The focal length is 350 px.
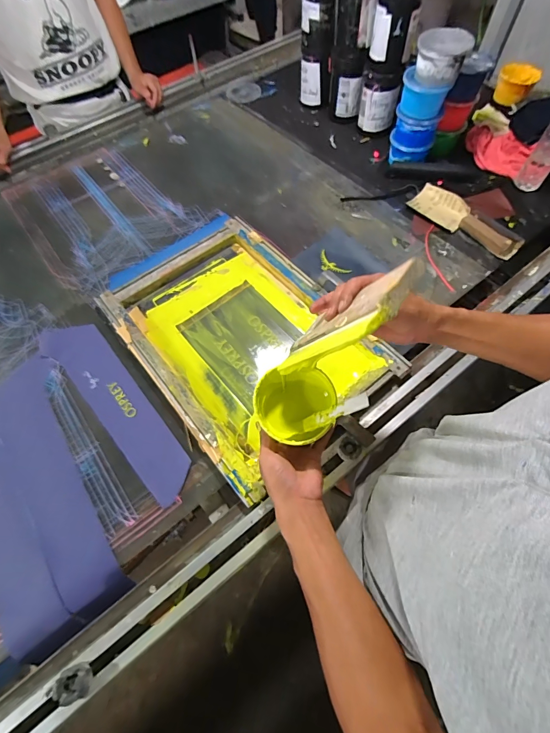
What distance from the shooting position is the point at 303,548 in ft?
1.300

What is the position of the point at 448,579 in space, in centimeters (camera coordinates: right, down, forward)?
(11.7, 14.4, 23.8)

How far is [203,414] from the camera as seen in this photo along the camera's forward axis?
62.6 centimetres

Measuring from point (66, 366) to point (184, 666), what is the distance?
3.221 ft

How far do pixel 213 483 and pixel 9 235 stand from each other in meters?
0.805

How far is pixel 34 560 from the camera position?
21.80 inches

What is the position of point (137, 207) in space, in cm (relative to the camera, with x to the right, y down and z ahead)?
(-35.6, -41.0, 89.7)

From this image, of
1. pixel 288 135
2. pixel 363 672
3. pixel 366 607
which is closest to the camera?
pixel 363 672

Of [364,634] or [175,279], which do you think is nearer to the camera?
[364,634]

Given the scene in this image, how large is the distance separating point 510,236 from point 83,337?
0.947 m

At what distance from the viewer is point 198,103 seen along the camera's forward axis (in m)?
1.067

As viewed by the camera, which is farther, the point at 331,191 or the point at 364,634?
the point at 331,191

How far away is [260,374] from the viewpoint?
69.0cm

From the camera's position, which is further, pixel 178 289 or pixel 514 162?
pixel 514 162

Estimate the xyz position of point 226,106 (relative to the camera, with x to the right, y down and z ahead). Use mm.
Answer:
(-150, -794, 1061)

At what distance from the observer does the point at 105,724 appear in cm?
97.1

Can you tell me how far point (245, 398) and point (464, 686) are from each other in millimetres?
503

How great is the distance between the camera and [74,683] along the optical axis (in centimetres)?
44.4

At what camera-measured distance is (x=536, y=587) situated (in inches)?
6.88

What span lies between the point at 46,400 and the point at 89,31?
3.138ft

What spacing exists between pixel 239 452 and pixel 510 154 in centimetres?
101.2

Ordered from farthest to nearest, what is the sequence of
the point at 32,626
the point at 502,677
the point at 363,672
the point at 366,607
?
the point at 32,626 → the point at 366,607 → the point at 363,672 → the point at 502,677

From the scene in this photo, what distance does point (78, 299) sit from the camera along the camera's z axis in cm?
76.8
